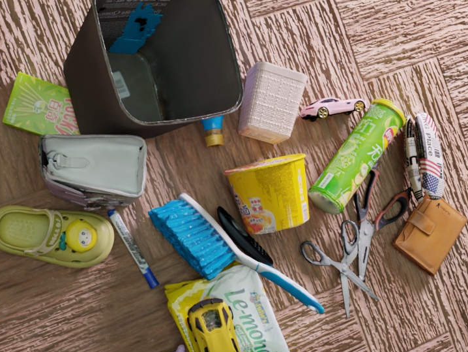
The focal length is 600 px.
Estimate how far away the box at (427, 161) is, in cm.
108.1
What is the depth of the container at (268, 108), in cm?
101.5
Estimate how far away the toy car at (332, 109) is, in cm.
106.3
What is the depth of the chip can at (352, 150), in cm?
106.1
